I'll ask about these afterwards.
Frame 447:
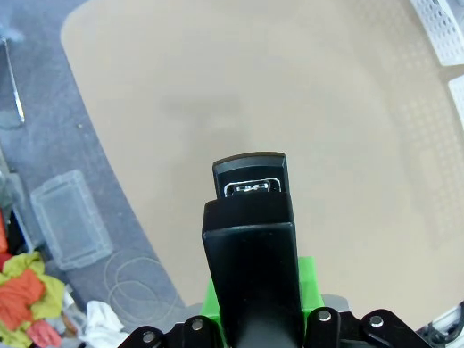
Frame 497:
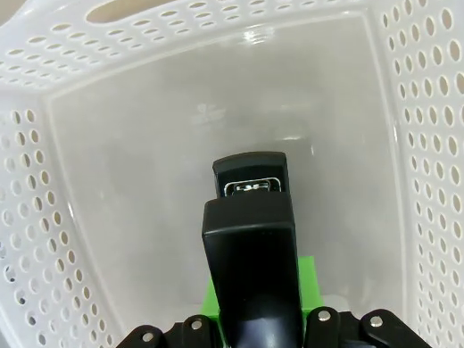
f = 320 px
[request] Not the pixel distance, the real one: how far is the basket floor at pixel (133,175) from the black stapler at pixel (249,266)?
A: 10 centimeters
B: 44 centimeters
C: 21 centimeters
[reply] A: 10 centimeters
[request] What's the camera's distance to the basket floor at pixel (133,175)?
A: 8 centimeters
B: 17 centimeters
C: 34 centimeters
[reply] B: 17 centimeters
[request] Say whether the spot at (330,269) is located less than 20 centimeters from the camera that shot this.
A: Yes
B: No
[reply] A: Yes
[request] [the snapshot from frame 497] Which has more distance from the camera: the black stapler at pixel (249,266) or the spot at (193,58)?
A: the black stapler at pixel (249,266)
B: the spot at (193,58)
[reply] B: the spot at (193,58)
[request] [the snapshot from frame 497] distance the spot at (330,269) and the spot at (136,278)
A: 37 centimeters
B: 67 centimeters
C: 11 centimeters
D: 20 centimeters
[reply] C: 11 centimeters
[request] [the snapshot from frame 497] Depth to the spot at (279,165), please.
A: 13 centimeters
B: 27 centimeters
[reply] A: 13 centimeters
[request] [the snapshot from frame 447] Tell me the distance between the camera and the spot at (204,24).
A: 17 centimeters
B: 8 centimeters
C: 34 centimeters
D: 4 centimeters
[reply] C: 34 centimeters
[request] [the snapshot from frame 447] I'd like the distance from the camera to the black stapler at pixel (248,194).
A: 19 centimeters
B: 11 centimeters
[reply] B: 11 centimeters
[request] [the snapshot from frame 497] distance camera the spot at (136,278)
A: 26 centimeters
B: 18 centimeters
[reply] B: 18 centimeters
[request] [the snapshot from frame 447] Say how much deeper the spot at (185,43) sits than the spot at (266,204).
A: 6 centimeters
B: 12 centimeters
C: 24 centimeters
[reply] C: 24 centimeters
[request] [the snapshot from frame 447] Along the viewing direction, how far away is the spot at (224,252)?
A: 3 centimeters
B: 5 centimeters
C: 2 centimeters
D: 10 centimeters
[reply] D: 10 centimeters
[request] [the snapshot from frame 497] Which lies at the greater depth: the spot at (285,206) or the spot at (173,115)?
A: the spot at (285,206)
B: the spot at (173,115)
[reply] B: the spot at (173,115)
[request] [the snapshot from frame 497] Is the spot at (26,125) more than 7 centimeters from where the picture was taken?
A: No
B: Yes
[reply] B: Yes
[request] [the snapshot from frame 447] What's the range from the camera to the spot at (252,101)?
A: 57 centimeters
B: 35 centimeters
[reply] B: 35 centimeters
